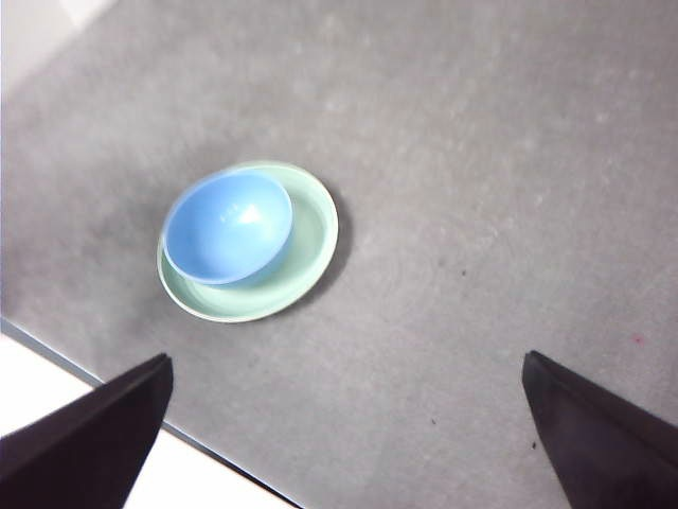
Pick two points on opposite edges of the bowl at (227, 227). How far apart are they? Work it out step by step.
Real size ≈ 13.7 cm
Opposite edges: (167, 257), (288, 196)
Apparent size = √((288 − 167)² + (257 − 196)²) = 136 px
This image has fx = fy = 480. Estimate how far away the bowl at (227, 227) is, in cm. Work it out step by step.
Depth = focal length × real size / apparent size = 480 × 13.7 / 136 = 48.4 cm
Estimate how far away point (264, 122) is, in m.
0.637
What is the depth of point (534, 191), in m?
0.512
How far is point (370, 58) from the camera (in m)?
0.665
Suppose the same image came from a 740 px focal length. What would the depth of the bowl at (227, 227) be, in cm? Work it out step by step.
Depth = focal length × real size / apparent size = 740 × 13.7 / 136 = 74.5 cm
